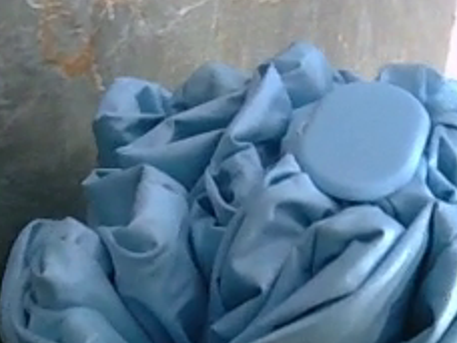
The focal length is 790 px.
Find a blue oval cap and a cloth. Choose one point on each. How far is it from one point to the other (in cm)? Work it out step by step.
Blue oval cap: at (363, 141), depth: about 10.2 cm
Cloth: at (239, 341), depth: about 9.6 cm
Gap in the image plane: about 3.0 cm
Depth gap = 10.2 - 9.6 = 0.6 cm
Distance = sqrt(gap in the image plane^2 + depth gap^2) = sqrt(3.0^2 + 0.6^2) = 3.1 cm
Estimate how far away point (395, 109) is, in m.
0.106
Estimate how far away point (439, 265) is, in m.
0.100
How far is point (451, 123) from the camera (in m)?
0.109
